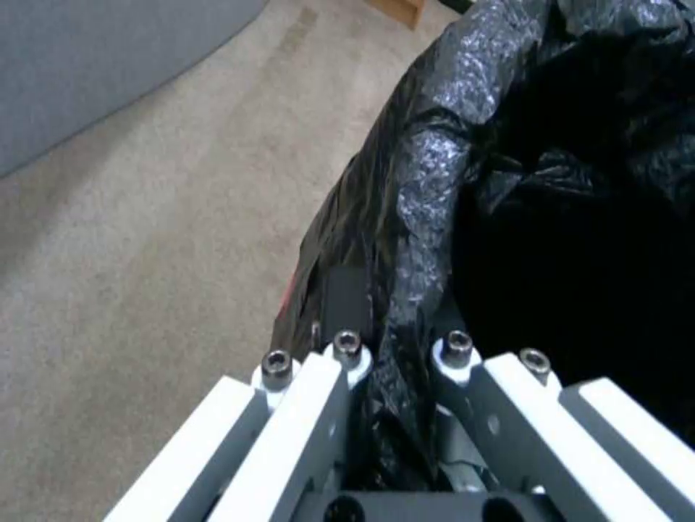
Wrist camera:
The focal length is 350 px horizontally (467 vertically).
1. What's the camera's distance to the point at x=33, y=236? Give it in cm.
Approximately 42.9 centimeters.
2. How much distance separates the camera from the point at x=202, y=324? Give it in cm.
45.0 centimeters or so.
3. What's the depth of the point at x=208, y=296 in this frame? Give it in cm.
47.1 centimeters or so.
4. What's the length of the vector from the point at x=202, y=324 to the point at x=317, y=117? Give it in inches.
It's about 16.8 inches.
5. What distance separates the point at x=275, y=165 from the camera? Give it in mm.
635 millimeters from the camera.
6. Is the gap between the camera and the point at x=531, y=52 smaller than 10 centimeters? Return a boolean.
false
